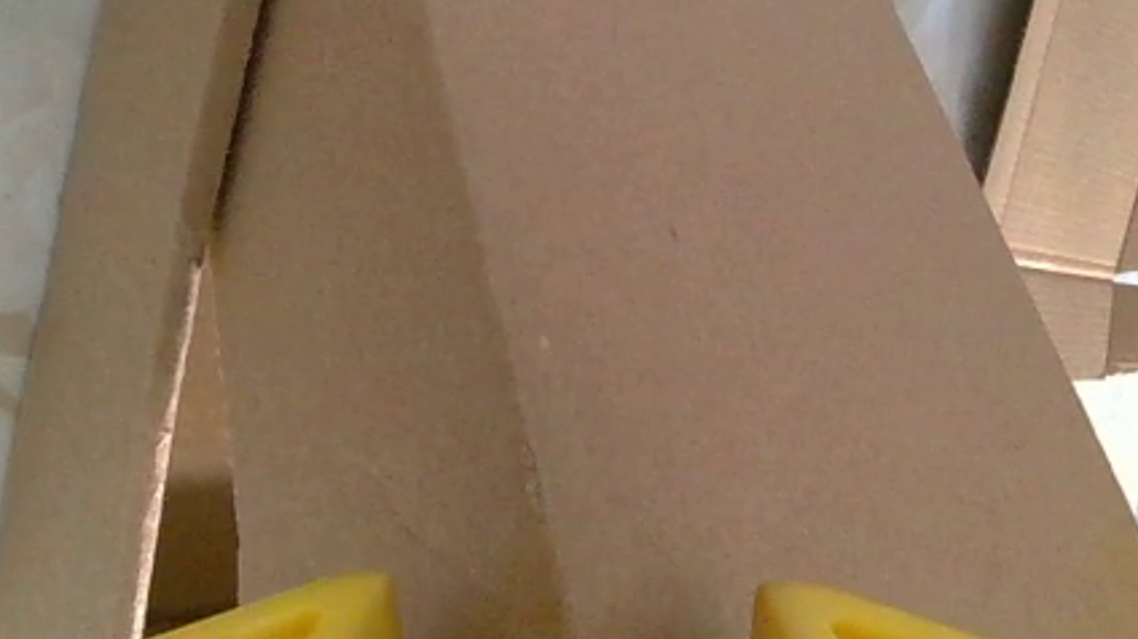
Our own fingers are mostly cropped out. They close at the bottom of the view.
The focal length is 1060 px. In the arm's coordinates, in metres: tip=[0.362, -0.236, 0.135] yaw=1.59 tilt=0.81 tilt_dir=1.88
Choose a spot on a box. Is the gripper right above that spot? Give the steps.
Box: at (535, 261)
Spot straight below the gripper: (576, 630)
Gap right in the image ~ 0.012 m (measured in the arm's xy plane; from this camera angle, the point appears left of the landing spot)
Gap up in the image ~ 0.029 m
Image right, in the arm's axes = (cos(yaw), sin(yaw)) = (cos(1.59), sin(1.59)) = (-0.019, 1.000)
Image up, in the arm's axes = (-sin(yaw), cos(yaw)) = (-1.000, -0.019)
Move = gap right * image right + gap up * image up = 0.012 * (-0.019, 1.000) + 0.029 * (-1.000, -0.019) = (-0.029, 0.011) m
Target = tip + move = (0.362, -0.236) + (-0.029, 0.011) = (0.333, -0.225) m
Distance to move = sqrt((-0.029)**2 + 0.011**2) = 0.031 m
Lined up (within 0.02 m)? 0.031 >= 0.02, so no
